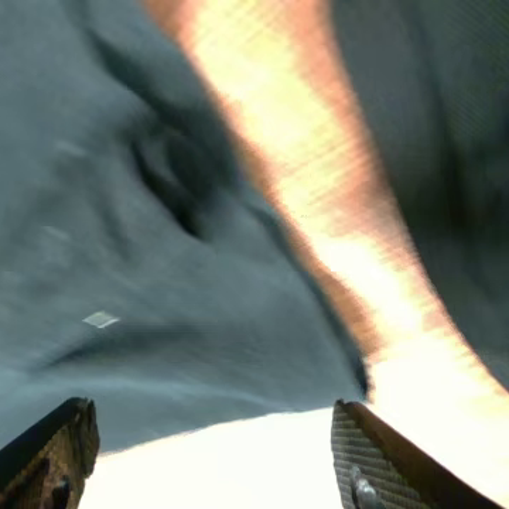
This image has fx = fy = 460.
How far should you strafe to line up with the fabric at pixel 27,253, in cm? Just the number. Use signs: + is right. -6.4
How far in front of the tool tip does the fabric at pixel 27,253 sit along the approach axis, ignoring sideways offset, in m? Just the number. 0.069
